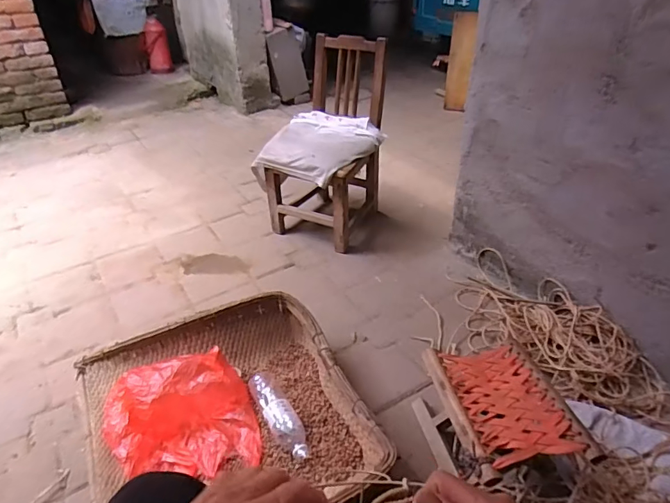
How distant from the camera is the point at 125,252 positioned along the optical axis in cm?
165.7

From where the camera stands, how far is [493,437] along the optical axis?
82.9 centimetres

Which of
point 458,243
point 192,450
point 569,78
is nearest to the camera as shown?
point 192,450

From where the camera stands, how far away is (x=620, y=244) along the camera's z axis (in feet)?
3.686

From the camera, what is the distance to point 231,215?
187.8 cm

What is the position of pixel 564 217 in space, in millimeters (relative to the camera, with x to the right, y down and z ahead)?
(601, -90, 1232)

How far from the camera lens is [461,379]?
958 millimetres

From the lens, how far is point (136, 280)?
1.543 m

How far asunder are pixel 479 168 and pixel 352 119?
0.525 meters

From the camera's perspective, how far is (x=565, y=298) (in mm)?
1311

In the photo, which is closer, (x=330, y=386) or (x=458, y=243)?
(x=330, y=386)

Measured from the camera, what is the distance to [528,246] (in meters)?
1.374

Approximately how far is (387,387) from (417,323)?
0.250 m

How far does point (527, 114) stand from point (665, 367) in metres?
0.711

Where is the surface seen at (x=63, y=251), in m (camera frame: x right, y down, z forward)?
(-0.980, 0.001, 1.666)

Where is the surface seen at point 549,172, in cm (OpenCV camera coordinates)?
(55.8, -20.6, 122.2)

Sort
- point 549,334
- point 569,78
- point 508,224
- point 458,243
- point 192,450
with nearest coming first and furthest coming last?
point 192,450, point 569,78, point 549,334, point 508,224, point 458,243

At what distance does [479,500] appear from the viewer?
31.2 centimetres

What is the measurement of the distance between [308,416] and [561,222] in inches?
32.30

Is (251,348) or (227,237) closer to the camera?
(251,348)

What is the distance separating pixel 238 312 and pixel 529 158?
0.872 meters

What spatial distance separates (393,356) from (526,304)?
452mm
